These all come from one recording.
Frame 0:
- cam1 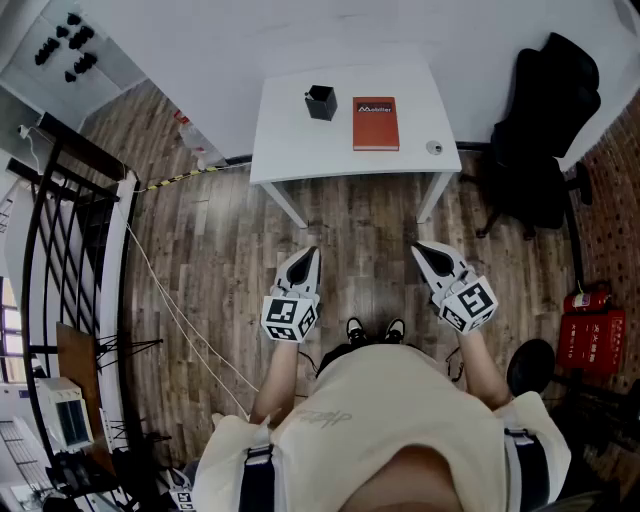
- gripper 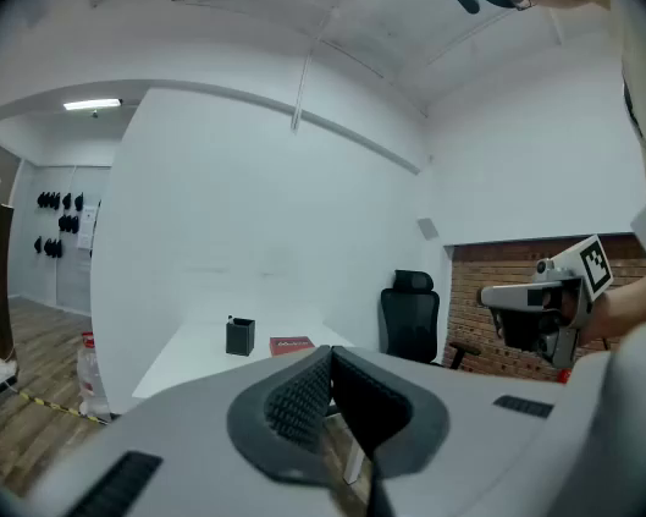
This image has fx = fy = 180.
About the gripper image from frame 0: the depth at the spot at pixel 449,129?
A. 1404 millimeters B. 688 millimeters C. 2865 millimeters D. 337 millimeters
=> A.
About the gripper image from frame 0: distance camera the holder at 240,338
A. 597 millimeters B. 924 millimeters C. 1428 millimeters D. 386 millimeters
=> A.
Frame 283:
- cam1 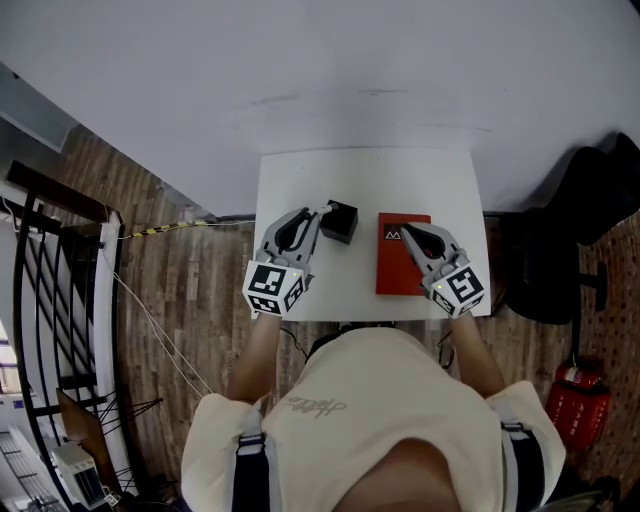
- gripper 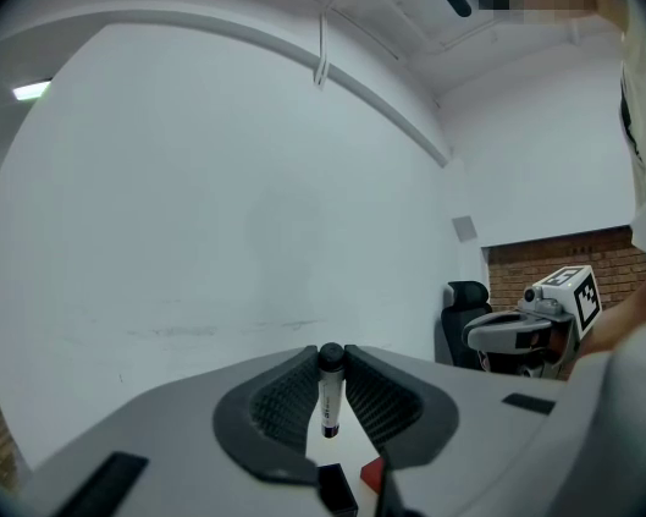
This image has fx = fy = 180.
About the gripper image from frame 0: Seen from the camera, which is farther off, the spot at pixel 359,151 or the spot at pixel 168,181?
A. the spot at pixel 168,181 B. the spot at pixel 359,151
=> B.
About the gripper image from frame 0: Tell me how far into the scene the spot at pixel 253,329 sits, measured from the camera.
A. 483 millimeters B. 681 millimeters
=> B.
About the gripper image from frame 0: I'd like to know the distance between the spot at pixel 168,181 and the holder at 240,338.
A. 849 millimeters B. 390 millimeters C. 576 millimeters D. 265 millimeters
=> A.
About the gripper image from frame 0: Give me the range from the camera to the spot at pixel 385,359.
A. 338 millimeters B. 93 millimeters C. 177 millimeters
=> B.
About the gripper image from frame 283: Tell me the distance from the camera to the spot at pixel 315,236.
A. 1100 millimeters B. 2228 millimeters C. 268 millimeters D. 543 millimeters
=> D.
